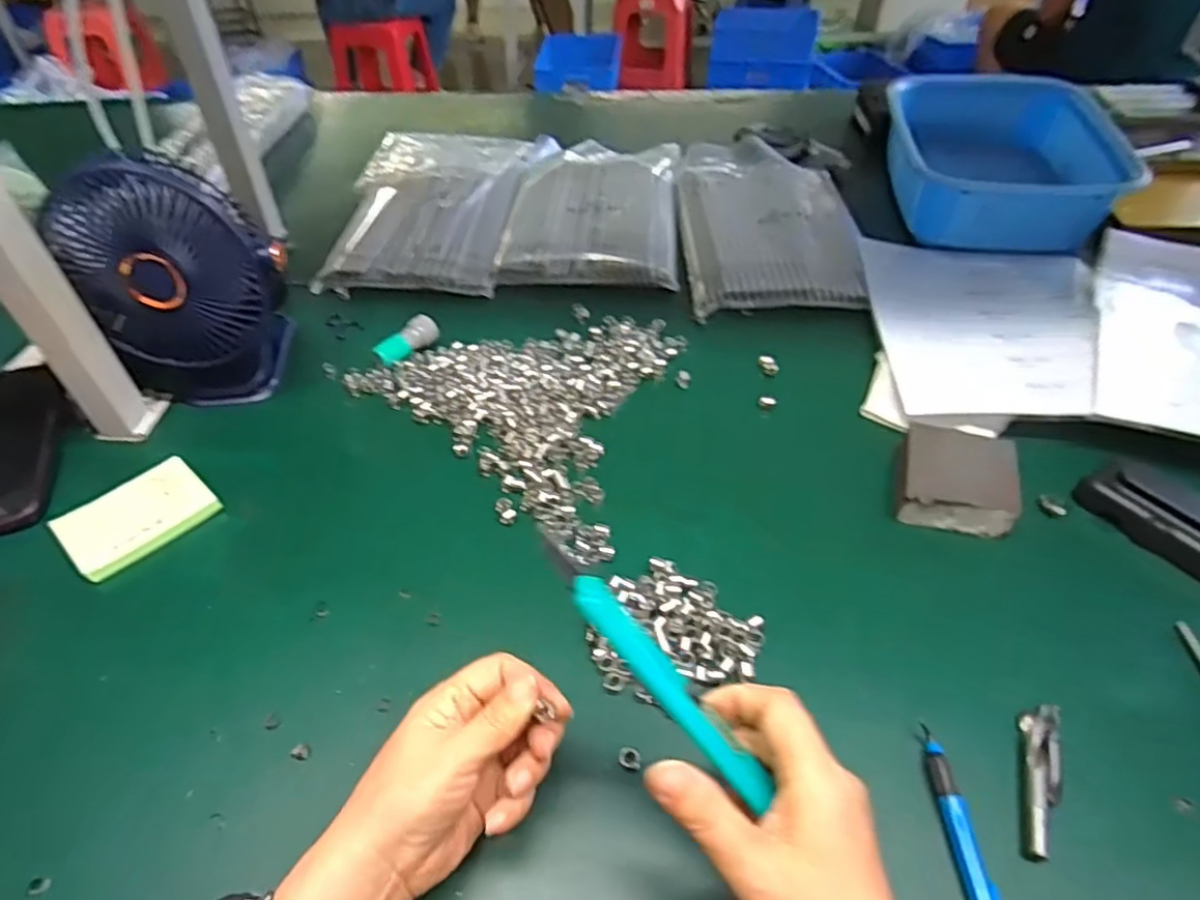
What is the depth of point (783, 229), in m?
0.716
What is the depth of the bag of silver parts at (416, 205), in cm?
78.6
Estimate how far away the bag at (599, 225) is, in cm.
77.8
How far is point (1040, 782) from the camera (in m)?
0.336
